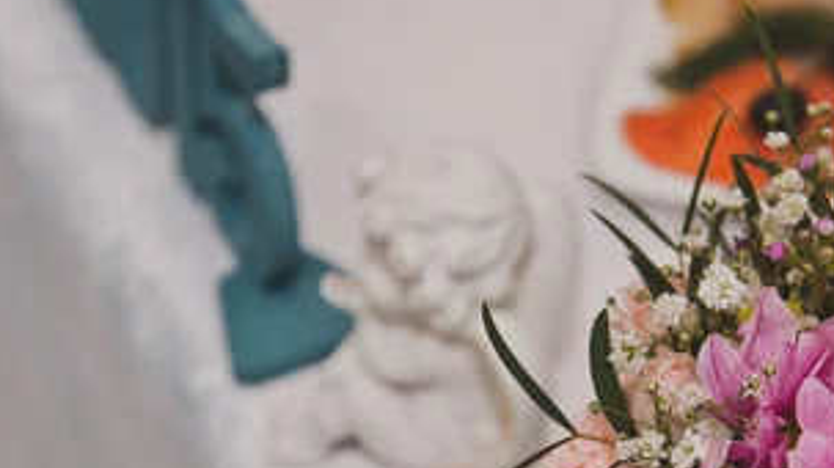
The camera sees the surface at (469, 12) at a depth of 1.087 metres.
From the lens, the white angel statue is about 0.838 metres away.
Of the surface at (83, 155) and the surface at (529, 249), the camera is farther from the surface at (83, 155).
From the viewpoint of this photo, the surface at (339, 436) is 0.899 metres away.
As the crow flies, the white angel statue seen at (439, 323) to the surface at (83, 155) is 0.252 metres.
